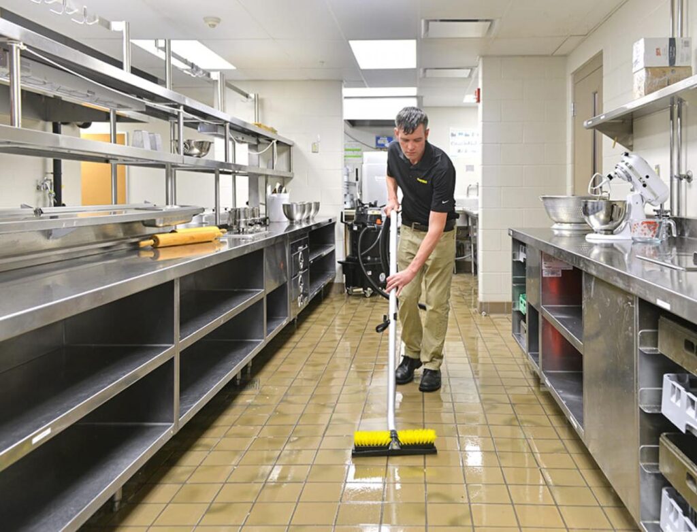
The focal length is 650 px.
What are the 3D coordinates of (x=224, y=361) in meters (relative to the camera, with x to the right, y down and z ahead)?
(-0.68, 0.52, 3.56)

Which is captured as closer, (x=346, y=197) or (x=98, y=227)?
(x=98, y=227)

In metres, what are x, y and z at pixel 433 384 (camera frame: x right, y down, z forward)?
(0.48, 0.68, 3.71)

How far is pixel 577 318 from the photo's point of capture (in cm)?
313

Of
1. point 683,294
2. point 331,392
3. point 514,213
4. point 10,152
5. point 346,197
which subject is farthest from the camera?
point 346,197

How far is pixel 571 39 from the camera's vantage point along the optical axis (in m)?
5.50

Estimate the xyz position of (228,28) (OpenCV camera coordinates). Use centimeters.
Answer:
(-99, -196, 538)

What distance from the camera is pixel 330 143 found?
7.74m

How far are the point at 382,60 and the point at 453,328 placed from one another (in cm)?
308

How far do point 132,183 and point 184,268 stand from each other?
726 centimetres

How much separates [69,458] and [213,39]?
4.33m

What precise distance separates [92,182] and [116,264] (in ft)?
24.6

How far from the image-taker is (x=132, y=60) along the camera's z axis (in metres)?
6.75

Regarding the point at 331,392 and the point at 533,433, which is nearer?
the point at 533,433

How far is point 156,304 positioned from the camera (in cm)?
256

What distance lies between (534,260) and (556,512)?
1.61 m

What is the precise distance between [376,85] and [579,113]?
313 cm

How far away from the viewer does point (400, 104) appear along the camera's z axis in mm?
10016

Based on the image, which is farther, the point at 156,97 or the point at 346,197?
the point at 346,197

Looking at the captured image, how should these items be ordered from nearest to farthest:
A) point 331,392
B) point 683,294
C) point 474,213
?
1. point 683,294
2. point 331,392
3. point 474,213

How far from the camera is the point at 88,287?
6.48ft

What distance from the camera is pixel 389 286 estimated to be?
294 cm

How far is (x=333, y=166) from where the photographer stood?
778 centimetres
